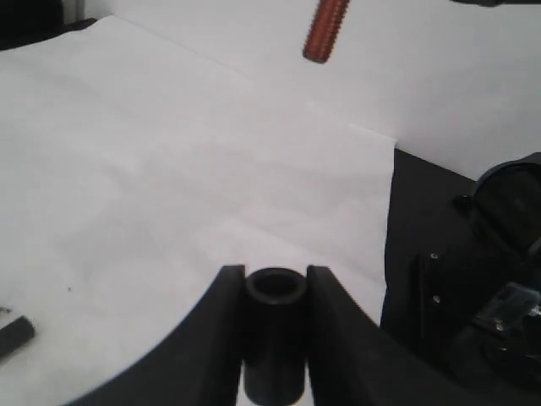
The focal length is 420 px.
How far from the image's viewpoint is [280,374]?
10.7cm

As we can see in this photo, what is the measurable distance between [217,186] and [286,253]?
0.115m

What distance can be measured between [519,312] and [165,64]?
0.572 meters

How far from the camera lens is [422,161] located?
0.667m

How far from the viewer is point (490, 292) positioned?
0.410m

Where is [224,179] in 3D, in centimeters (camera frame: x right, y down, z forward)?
(-5.6, -0.6, 50.2)

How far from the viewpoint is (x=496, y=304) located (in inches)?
16.40

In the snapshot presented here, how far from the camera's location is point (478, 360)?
0.404 meters

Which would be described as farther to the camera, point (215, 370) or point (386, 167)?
point (386, 167)

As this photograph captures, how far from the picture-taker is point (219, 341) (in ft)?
0.257

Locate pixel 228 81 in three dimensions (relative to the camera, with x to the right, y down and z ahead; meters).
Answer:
(-0.068, -0.166, 0.670)

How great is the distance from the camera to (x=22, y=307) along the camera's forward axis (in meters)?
0.329

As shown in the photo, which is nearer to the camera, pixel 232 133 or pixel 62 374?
pixel 62 374

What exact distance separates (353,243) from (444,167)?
27.8 centimetres

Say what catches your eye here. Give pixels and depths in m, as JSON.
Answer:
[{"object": "black sleeve", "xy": [275, 338], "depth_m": 0.103}]

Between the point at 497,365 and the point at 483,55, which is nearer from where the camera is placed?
the point at 497,365

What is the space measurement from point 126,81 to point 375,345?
23.39 inches

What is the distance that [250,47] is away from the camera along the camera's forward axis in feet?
2.189
